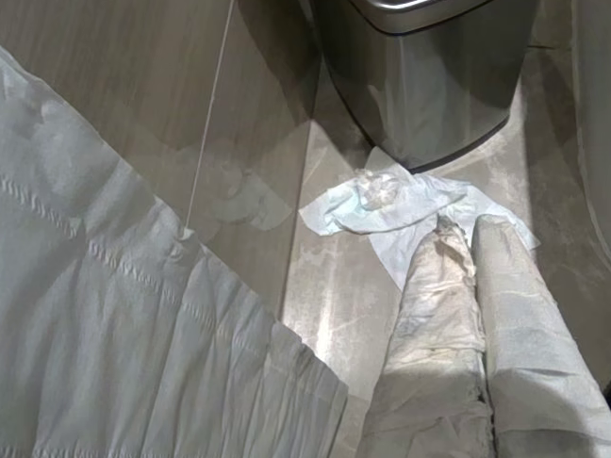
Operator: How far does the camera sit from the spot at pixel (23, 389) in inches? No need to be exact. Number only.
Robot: 6
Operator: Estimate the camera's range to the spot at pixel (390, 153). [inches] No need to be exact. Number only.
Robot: 29
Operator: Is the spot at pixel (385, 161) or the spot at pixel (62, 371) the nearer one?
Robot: spot at pixel (62, 371)
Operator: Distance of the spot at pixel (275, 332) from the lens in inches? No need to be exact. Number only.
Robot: 13
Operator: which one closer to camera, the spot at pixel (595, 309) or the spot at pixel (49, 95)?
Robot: spot at pixel (49, 95)
